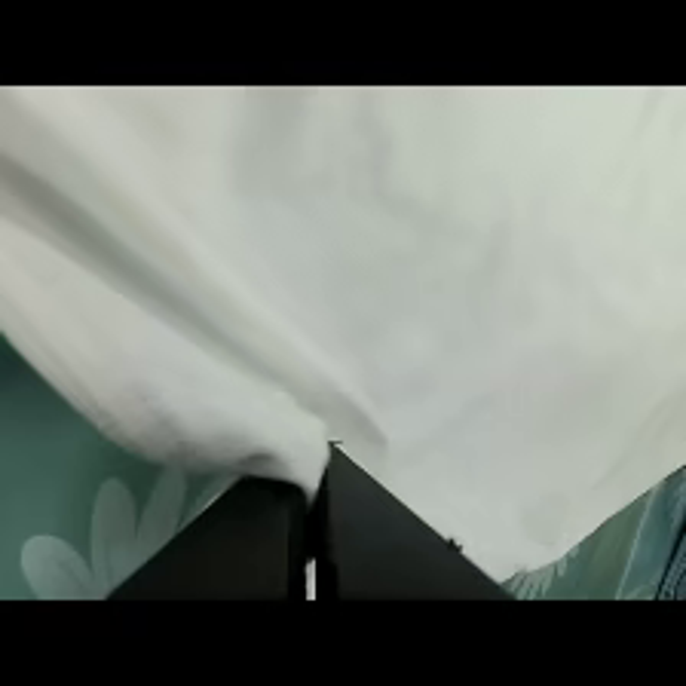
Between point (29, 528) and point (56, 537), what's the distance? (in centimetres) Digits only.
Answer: 0.9
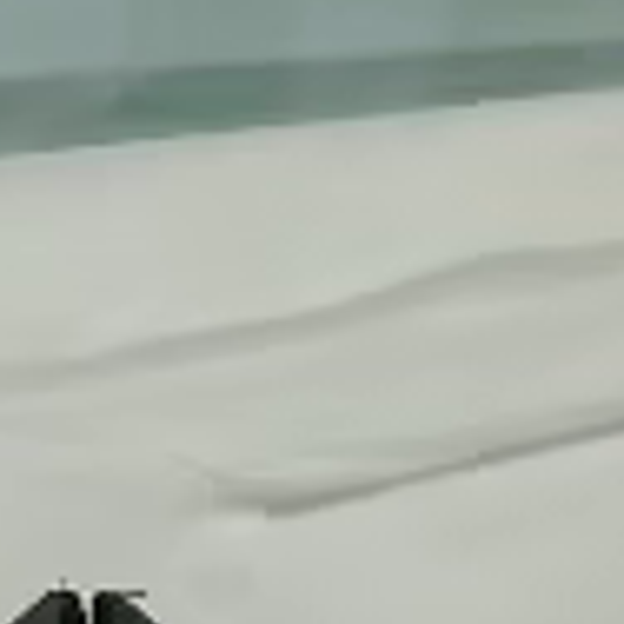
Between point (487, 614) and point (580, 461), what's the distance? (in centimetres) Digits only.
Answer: 4.4
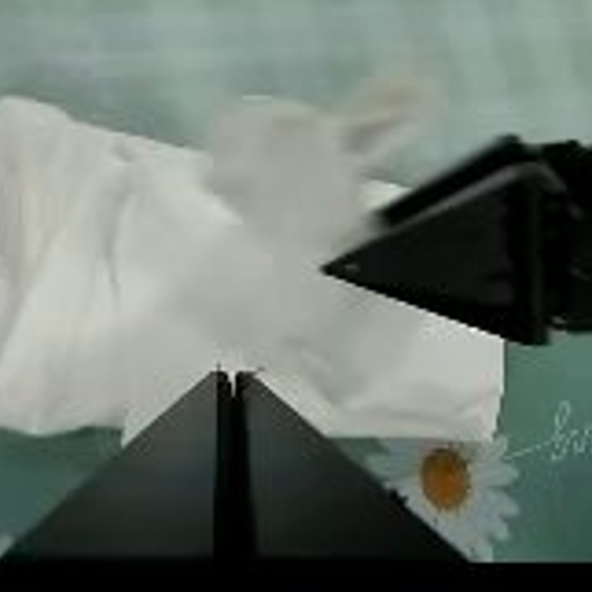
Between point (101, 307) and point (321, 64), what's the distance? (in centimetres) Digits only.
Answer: 22.3
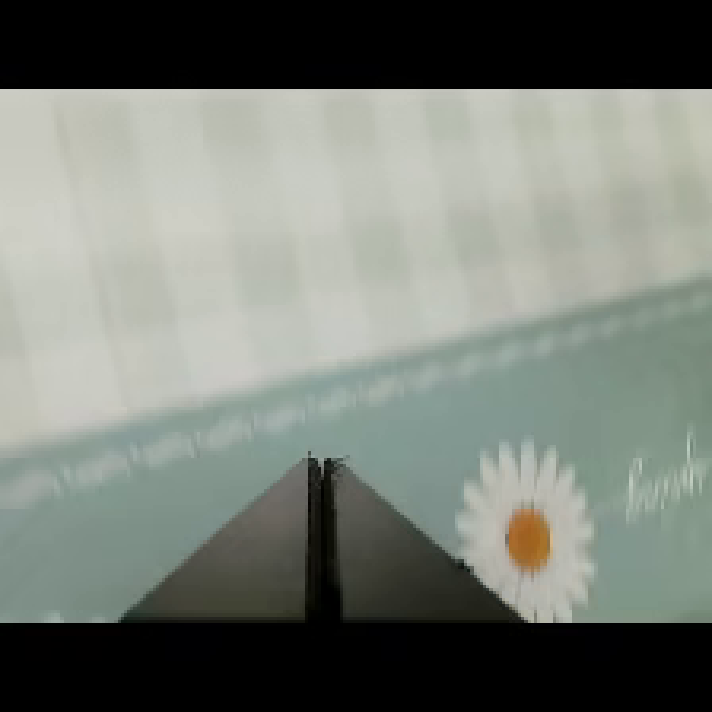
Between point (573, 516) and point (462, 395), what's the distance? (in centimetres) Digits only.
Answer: 12.1
